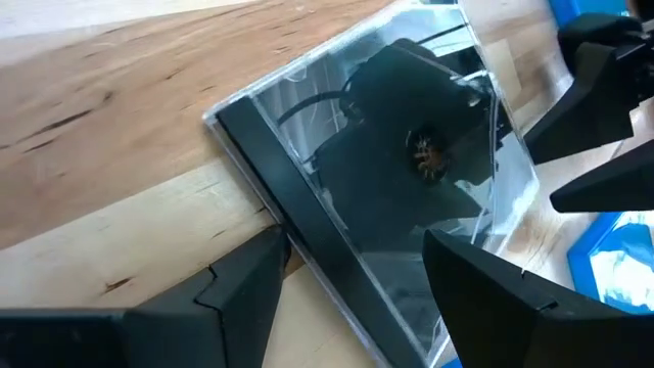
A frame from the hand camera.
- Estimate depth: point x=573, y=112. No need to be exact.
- 19cm
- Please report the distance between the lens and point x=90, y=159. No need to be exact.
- 7cm
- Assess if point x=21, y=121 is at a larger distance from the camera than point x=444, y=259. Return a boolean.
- false
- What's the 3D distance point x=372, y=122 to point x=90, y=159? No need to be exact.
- 10cm
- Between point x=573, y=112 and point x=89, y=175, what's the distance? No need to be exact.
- 23cm
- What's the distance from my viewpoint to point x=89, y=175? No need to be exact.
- 7cm
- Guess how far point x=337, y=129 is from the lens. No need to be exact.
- 13cm
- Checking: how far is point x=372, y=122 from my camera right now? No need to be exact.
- 13cm
